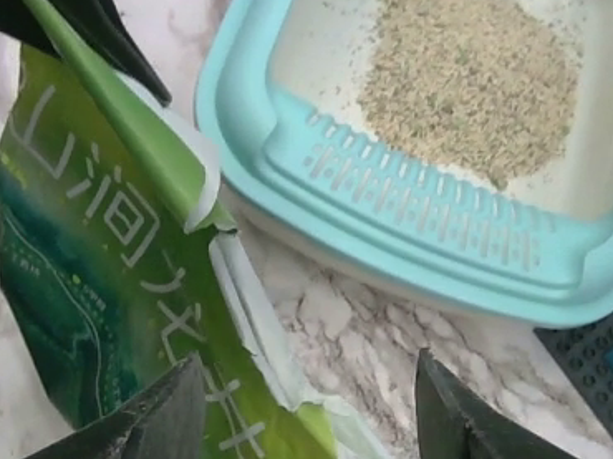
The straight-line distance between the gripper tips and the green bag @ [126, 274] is 14 cm.
